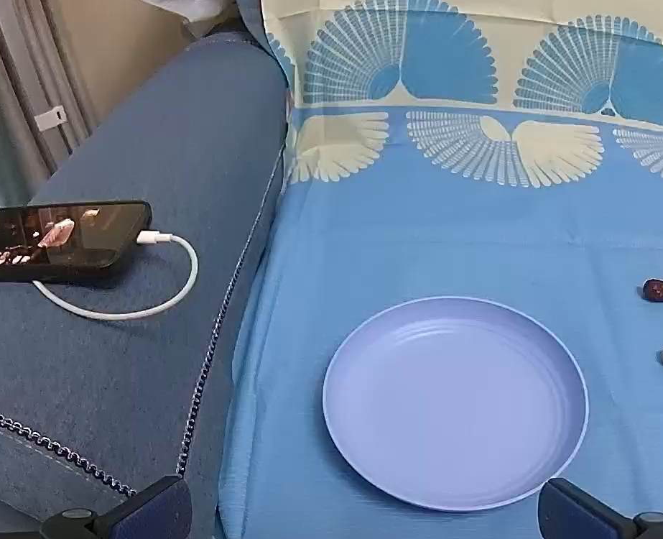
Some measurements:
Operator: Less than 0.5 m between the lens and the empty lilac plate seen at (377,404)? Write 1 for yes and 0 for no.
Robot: 1
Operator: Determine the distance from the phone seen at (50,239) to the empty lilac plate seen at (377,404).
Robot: The distance separating the phone seen at (50,239) and the empty lilac plate seen at (377,404) is roughly 0.273 m.
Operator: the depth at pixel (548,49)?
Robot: The scene depth at pixel (548,49) is 0.665 m.
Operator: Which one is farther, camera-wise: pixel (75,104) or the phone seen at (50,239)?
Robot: Seen from the camera, of pixel (75,104) and the phone seen at (50,239) the further one is pixel (75,104).
